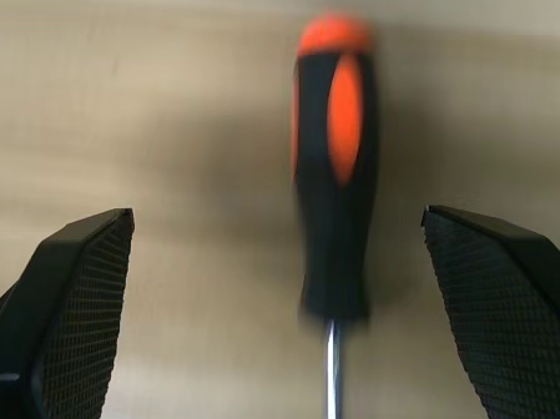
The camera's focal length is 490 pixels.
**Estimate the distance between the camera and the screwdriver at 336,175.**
13.3 cm

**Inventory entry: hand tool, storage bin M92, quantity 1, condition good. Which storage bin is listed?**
Bin M92

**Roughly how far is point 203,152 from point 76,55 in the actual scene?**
5.6 cm

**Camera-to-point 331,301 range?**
13.2 cm

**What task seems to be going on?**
Picking up a screwdriver

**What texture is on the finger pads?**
The pads have a fine grid of small raised bumps.

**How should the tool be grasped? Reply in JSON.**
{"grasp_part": "handle", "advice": "close the jaws evenly on both sides and keep the metal shaft clear"}

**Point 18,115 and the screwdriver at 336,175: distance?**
10.8 cm

